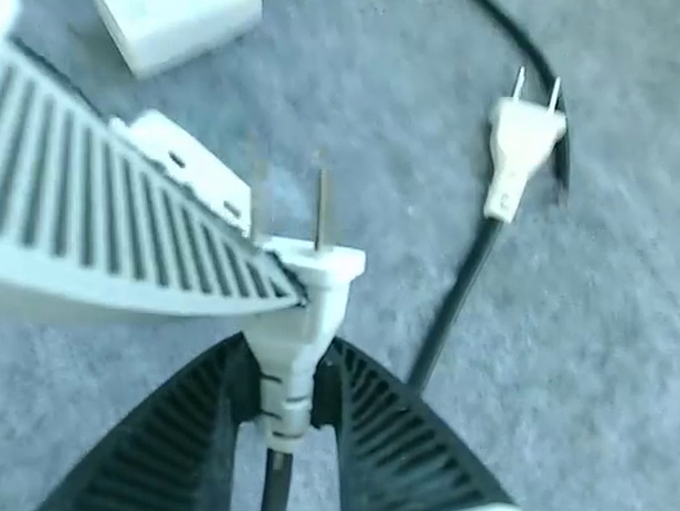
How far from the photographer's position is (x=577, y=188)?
0.664 ft

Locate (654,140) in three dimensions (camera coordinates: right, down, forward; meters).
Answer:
(0.112, -0.041, 0.210)

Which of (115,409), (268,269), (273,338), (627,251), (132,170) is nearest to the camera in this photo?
(132,170)

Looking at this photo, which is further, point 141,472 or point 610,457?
point 610,457

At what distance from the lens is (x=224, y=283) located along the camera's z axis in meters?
0.074

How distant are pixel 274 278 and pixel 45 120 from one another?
1.57 inches

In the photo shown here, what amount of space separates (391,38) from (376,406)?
14.8 cm

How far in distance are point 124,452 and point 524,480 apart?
0.434 feet

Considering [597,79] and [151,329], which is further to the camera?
[597,79]

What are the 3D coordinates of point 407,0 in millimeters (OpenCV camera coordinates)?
(25, -93, 212)

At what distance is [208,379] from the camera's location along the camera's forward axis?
10.8cm

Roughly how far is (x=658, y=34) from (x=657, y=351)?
119 millimetres

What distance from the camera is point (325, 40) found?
0.205m

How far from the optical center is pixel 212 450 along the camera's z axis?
0.094 metres

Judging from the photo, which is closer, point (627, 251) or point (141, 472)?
point (141, 472)

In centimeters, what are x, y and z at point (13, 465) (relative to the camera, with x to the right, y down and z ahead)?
(-9.3, 5.9, 16.6)

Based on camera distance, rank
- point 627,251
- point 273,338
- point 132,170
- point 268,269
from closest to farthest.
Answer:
point 132,170 → point 268,269 → point 273,338 → point 627,251

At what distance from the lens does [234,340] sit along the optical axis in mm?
119

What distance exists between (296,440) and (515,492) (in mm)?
89

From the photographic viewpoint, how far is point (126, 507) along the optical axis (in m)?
0.080

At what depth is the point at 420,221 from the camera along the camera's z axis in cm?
19.3

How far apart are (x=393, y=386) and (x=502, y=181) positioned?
0.107 metres

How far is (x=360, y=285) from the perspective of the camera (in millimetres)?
187
